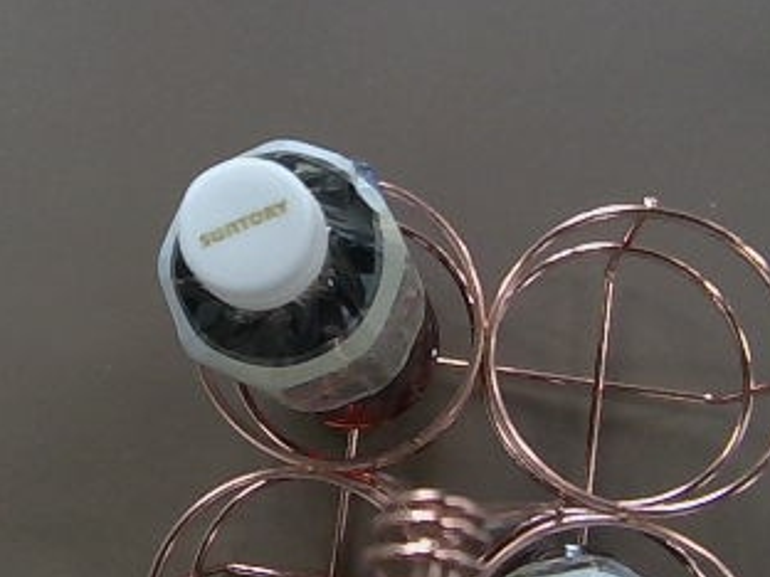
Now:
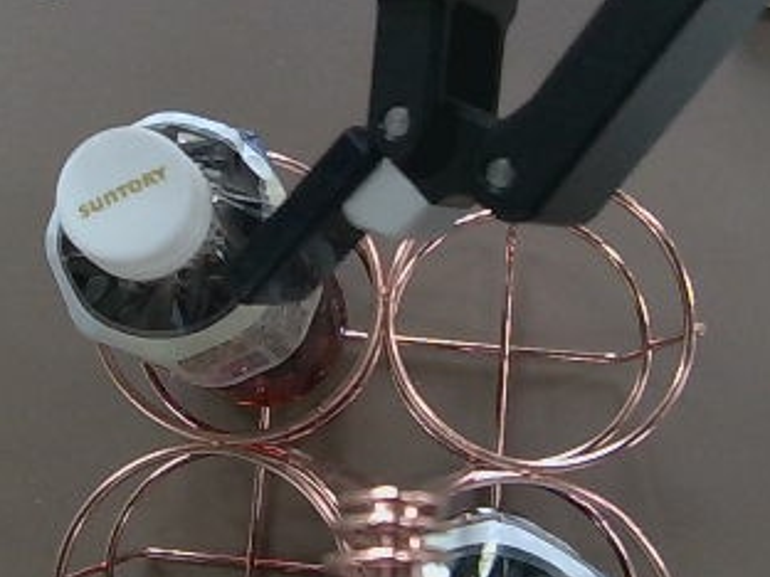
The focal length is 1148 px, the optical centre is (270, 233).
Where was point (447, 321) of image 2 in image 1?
[543, 354]
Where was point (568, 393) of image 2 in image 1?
[663, 418]
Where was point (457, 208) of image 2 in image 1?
moved
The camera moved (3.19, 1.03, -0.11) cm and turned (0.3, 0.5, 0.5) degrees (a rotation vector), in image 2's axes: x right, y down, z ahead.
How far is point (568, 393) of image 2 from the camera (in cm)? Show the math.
In image 1: (663, 418)
Lens distortion: small
Without the rotation = (663, 418) rotated by (-0.3, -0.5, -0.5) degrees = (654, 420)
Parallax in x = 654 − 568 = 86 px
Pixels from centre = 654 − 270 = 384 px
Depth = (focal length × move right − pixels from centre × move ahead) ÷ parallax = (1148 × 3.19 − 384 × (-0.11)) ÷ 86 = (3662.12 − (-42.24)) ÷ 86 = 3704.36 ÷ 86 = 43.1 cm
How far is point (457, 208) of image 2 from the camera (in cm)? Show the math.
In image 1: it moved, so can't triangulate
Estimated depth ≈ 20.2 cm
